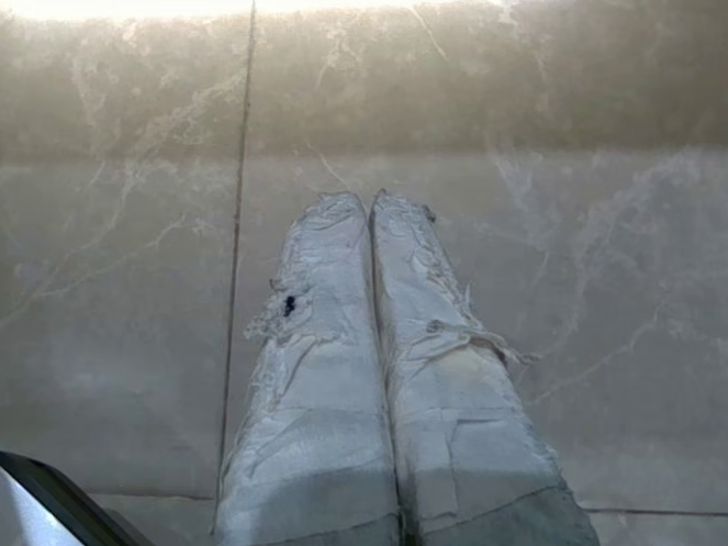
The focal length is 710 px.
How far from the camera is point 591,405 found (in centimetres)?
61.8

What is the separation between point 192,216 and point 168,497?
260mm

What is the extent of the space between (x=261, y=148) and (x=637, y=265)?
1.215 feet

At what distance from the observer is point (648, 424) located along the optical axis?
2.008ft

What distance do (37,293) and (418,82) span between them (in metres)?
0.43

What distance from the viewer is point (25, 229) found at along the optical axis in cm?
67.5

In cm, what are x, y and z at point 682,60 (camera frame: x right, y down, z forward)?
(31.6, -21.2, 72.2)

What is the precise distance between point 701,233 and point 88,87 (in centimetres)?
62.4

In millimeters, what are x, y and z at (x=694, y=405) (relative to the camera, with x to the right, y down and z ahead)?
(277, 112, 616)

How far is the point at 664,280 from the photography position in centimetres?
65.1

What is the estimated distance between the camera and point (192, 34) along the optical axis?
2.432ft

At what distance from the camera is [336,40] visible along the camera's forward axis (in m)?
0.74

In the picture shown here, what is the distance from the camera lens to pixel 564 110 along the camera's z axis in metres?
0.71

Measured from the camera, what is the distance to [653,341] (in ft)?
2.08

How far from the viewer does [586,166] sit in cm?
68.8

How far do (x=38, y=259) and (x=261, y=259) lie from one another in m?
0.22

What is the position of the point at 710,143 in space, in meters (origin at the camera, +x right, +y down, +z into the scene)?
(0.329, -0.124, 0.693)

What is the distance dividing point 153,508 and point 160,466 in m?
0.04
